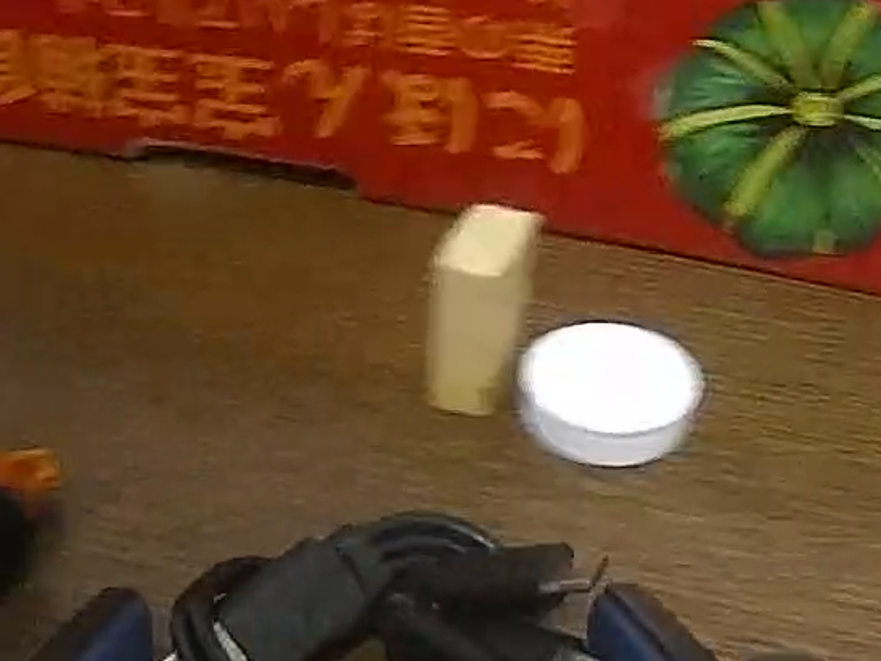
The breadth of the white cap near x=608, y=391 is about 3.1 cm.
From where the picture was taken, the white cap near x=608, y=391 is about 20.1 cm away.
